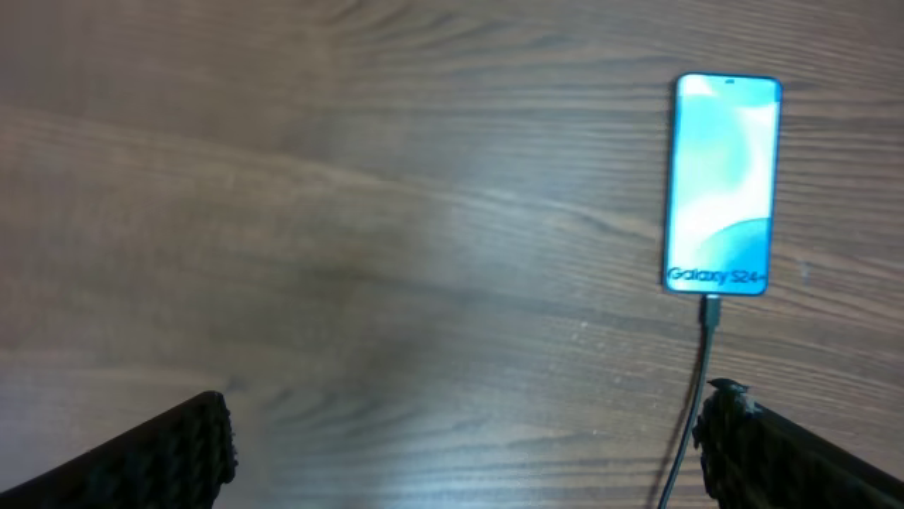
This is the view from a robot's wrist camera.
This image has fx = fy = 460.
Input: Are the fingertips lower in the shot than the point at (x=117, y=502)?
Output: No.
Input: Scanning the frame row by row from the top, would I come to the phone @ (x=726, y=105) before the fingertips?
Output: Yes.
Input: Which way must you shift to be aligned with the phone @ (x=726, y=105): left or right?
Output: Pretty sure it's right.
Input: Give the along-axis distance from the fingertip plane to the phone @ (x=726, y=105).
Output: About 26.8 cm.
